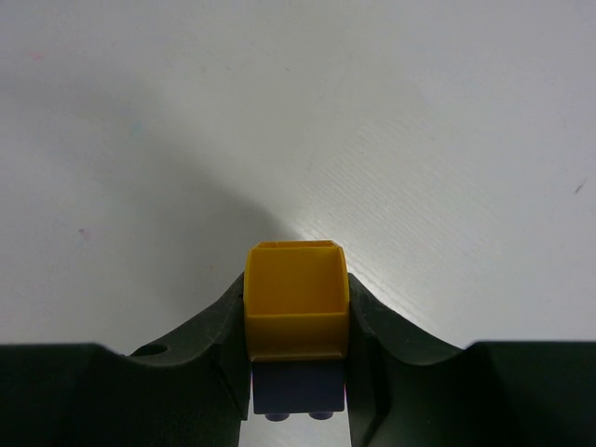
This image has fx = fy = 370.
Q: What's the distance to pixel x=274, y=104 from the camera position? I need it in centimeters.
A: About 23.0 centimeters from the camera.
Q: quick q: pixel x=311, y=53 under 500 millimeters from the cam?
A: Yes.
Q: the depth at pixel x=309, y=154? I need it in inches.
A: Depth: 9.1 inches.
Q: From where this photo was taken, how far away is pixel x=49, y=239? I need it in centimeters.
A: The depth is 21.4 centimeters.
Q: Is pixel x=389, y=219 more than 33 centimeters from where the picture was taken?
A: No.
